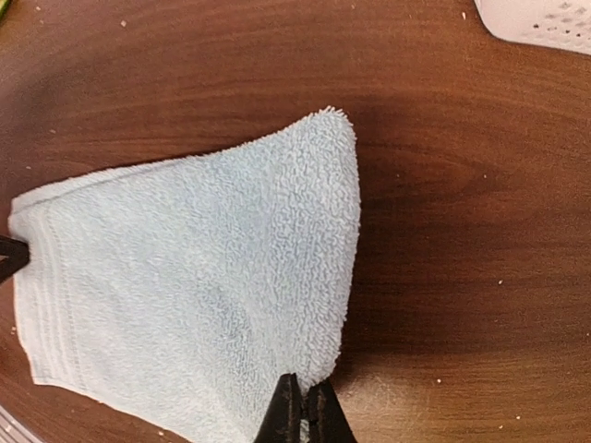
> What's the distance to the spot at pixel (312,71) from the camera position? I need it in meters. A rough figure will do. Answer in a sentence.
Seen from the camera, the spot at pixel (312,71) lies at a depth of 0.17 m.
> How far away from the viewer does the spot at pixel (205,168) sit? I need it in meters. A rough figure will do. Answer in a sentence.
From where the picture was taken, the spot at pixel (205,168) is about 0.15 m away.
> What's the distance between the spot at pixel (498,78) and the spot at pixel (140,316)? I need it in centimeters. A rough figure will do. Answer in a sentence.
The spot at pixel (498,78) and the spot at pixel (140,316) sit about 25 cm from each other.
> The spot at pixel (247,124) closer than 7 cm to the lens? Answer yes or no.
no
